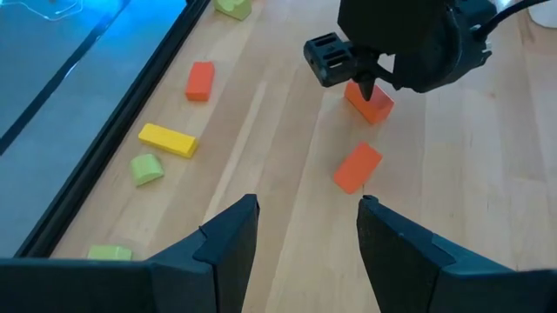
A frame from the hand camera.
Q: If you counted objects on each side of the photo's vertical midline, which side's count, left or right, would include the green block at (145, 165)?
A: left B: right
A: A
Q: In a selfie-style mirrored version of this photo, is the yellow block at (157, 136) on the right side?
A: no B: yes
A: B
